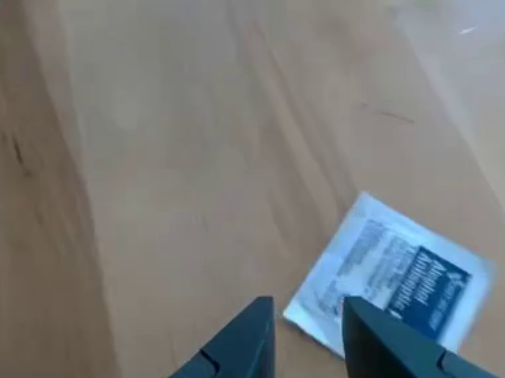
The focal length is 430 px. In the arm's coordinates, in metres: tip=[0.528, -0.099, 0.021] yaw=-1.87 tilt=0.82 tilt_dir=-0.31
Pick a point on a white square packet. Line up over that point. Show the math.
White square packet: at (392, 278)
Going straight down, the gripper lands at: (309, 334)
Error right in the picture ≈ 0.027 m
Error up in the picture ≈ 0.018 m
Picture right, in the arm's axes = (cos(yaw), sin(yaw)) = (cos(-1.87), sin(-1.87)) = (-0.295, -0.956)
Picture up, in the arm's axes = (-sin(yaw), cos(yaw)) = (0.956, -0.295)
Move = error right · picture right + error up · picture up = 0.027 · (-0.295, -0.956) + 0.018 · (0.956, -0.295) = (0.009, -0.031) m
Target = tip + move = (0.528, -0.099) + (0.009, -0.031) = (0.537, -0.130) m
Length of the move = √(0.009² + (-0.031)²) = 0.032 m
Lined up before the move (within 0.02 m)? 0.032 ≥ 0.02, so no
